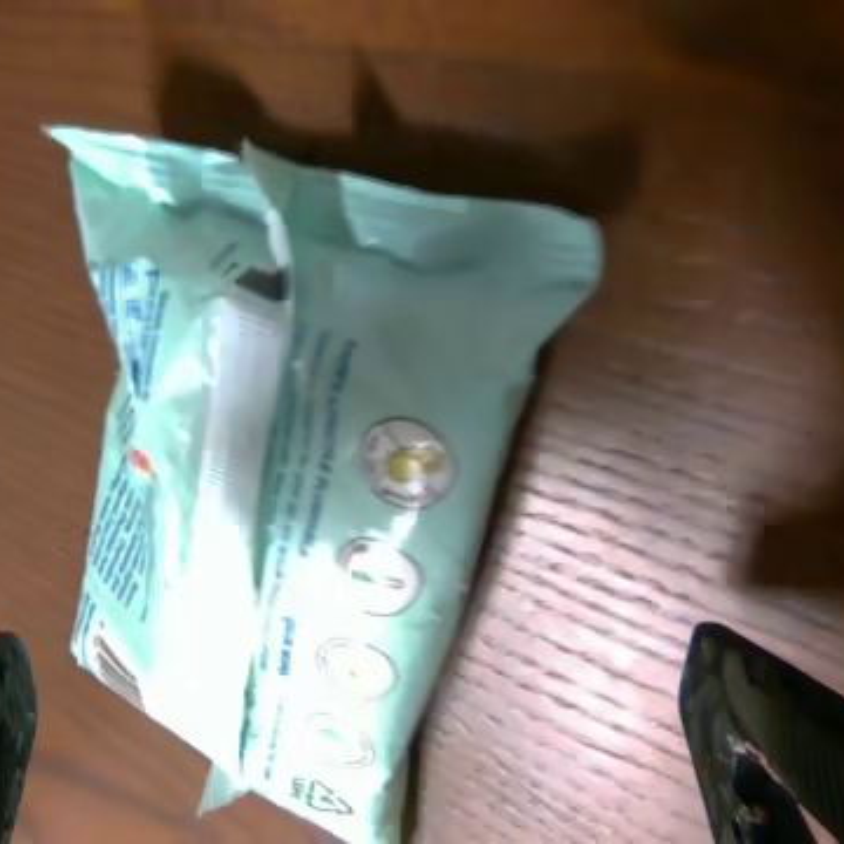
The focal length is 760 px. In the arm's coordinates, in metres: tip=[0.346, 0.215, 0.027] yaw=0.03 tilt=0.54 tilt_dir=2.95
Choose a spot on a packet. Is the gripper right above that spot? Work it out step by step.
Packet: pixel (338, 305)
Where the gripper would land: (406, 629)
Error right in the picture ~ -0.010 m
Error up in the picture ~ 0.045 m
Picture right, in the arm's axes = (cos(yaw), sin(yaw)) = (cos(0.03), sin(0.03)) = (1.000, 0.030)
Picture up, in the arm's axes = (-sin(yaw), cos(yaw)) = (-0.030, 1.000)
Move = error right * picture right + error up * picture up = -0.010 * (1.000, 0.030) + 0.045 * (-0.030, 1.000) = (-0.011, 0.045) m
New position = tip + move = (0.346, 0.215) + (-0.011, 0.045) = (0.335, 0.260) m
Distance to move = sqrt((-0.011)**2 + 0.045**2) = 0.046 m
Lined up (within 0.02 m)? 0.046 >= 0.02, so no
